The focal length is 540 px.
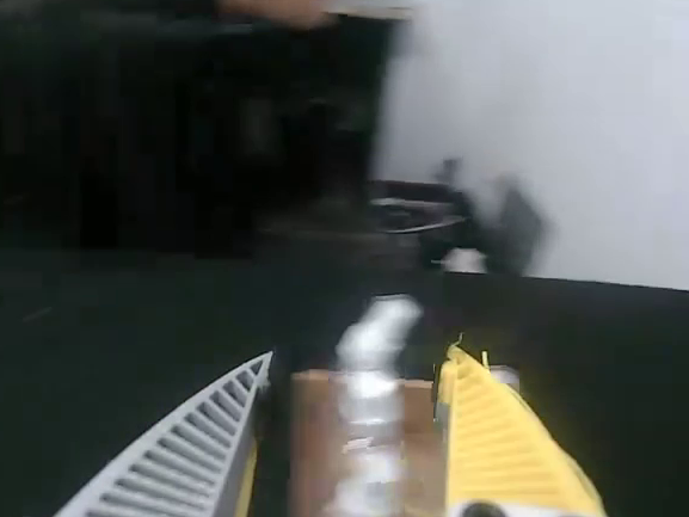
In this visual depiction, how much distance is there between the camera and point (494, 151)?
1486 mm

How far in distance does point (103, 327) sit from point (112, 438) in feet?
0.33

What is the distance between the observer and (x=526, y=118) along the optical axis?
133.6cm

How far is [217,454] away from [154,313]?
0.38 metres

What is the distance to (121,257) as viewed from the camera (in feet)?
1.61

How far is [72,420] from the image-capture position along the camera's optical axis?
0.36 m

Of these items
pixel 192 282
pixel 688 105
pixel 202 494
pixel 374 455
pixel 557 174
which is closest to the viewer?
pixel 202 494

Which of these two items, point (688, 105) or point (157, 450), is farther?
point (688, 105)

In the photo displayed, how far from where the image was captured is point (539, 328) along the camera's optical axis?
0.51 meters

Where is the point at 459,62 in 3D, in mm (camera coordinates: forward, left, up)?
(1622, -338, 579)

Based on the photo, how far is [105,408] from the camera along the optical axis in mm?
372

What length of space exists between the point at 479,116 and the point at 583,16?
1.467 ft

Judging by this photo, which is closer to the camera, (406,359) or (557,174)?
(406,359)

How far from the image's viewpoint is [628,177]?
101.6 centimetres

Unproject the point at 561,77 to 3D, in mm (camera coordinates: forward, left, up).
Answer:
(1200, -473, 395)

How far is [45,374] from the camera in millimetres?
386

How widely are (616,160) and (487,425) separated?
1.08 meters

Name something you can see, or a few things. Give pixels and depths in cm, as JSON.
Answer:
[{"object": "box", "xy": [318, 472], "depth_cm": 35.6}]
